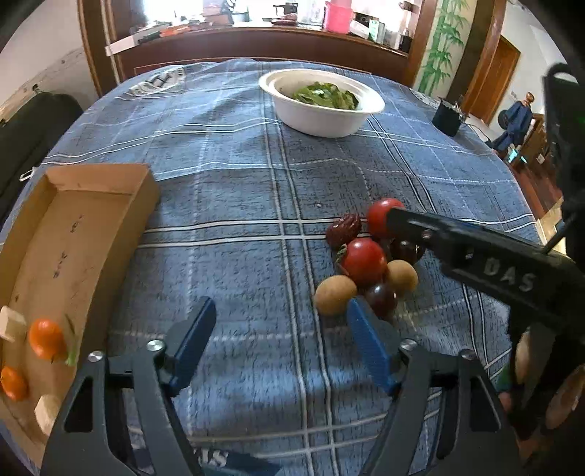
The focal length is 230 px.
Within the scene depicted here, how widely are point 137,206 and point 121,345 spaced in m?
0.10

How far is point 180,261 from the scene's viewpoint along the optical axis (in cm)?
15.5

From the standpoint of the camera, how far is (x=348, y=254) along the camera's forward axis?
0.14 m

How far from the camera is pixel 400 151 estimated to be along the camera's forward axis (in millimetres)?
248

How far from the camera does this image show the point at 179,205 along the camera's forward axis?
0.18m

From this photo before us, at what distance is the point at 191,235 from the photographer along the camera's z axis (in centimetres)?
16.6

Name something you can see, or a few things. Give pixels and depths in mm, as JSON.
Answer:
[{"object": "cardboard box", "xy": [91, 227], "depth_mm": 160}, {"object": "wrinkled red date", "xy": [344, 229], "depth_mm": 158}]

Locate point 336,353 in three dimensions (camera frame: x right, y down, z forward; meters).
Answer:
(0.035, 0.072, 0.127)

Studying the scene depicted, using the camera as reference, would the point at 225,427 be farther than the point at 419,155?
No

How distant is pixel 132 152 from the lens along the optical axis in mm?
219

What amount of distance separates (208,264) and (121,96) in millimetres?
393

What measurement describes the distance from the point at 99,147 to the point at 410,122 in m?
0.49

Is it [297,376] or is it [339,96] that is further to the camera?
[339,96]

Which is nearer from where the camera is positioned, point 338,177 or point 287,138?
point 338,177

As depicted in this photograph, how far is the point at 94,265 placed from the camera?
142 millimetres

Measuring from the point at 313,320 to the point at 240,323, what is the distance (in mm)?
47

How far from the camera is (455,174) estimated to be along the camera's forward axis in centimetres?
23.8

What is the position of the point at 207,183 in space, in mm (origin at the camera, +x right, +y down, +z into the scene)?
(-66, -51, 192)
